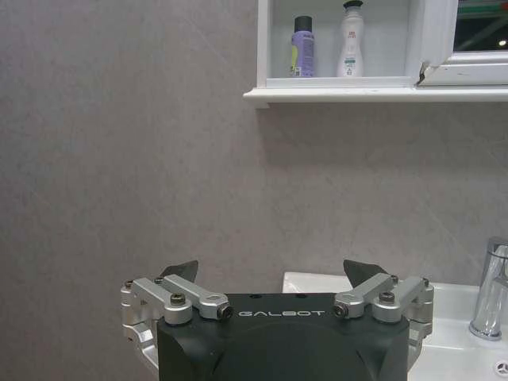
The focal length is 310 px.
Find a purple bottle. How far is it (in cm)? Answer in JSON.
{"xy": [302, 41], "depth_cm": 58.7}
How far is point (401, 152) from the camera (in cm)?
64.5
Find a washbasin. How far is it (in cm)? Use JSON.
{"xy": [454, 355], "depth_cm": 56.5}
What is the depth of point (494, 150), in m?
0.61
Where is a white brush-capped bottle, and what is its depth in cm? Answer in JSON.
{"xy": [350, 67], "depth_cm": 59.2}
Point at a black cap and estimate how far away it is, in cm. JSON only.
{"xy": [304, 21], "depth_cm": 58.7}
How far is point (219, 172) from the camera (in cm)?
72.3
